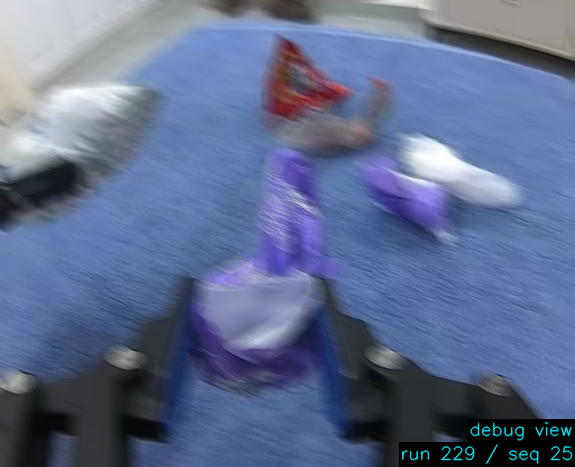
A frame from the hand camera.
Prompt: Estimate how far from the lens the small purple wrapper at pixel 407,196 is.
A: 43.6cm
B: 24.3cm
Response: B

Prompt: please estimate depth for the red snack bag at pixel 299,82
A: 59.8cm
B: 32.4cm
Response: B

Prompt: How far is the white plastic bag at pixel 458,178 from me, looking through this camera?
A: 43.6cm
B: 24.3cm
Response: B

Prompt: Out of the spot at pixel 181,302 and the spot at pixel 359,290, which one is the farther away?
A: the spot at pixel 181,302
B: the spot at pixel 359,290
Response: B

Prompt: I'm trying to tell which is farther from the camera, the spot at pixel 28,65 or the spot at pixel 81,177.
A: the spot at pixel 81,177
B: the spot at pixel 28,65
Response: B

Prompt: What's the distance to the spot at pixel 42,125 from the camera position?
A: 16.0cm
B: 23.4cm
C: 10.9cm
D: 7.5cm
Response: A

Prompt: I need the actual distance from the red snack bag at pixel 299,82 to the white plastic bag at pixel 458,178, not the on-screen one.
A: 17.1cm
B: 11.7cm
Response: A

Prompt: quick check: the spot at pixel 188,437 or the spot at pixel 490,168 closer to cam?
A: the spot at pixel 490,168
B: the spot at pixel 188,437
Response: B

